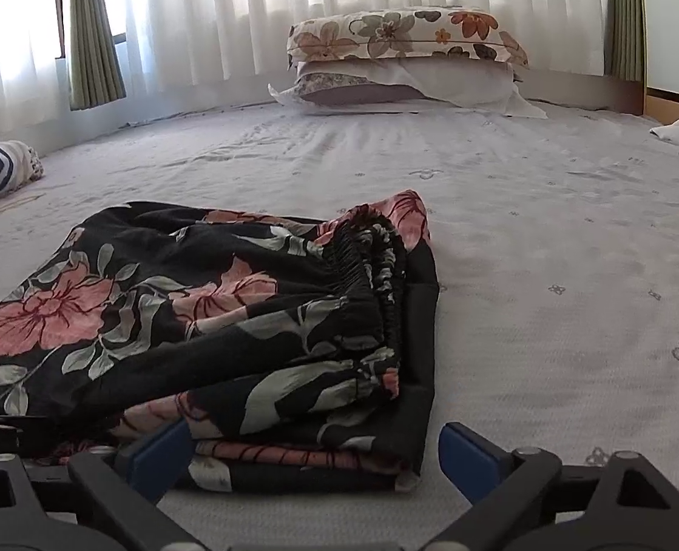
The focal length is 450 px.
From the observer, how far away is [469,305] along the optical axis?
0.913ft

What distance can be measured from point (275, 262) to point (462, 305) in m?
0.12

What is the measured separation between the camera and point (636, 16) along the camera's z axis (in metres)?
1.32

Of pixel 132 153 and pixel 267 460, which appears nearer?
pixel 267 460

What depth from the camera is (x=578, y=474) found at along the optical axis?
7.8cm

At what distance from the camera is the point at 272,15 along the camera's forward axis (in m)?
1.61

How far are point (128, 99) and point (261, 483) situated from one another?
206.0 cm

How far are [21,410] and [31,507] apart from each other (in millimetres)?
166

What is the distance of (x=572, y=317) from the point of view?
10.14 inches

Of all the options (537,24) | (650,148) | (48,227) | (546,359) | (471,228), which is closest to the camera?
(546,359)

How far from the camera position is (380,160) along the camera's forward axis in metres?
0.67

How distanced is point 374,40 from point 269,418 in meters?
1.29

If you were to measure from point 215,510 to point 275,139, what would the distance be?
34.51 inches

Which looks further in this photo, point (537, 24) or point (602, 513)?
point (537, 24)

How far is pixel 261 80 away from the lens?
172.8 centimetres

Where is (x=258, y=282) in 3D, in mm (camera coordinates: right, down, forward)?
(-47, 4, 265)

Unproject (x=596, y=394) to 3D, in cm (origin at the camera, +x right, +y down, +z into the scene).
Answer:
(12.8, 5.6, 19.3)

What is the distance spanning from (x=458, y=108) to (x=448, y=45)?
0.20 meters

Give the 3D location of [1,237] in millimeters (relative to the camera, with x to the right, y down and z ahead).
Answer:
(-493, -67, 530)

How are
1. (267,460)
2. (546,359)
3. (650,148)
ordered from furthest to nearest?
(650,148)
(546,359)
(267,460)

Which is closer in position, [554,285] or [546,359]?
[546,359]

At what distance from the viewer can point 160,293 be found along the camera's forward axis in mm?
261

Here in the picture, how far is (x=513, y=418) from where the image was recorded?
18.7 centimetres
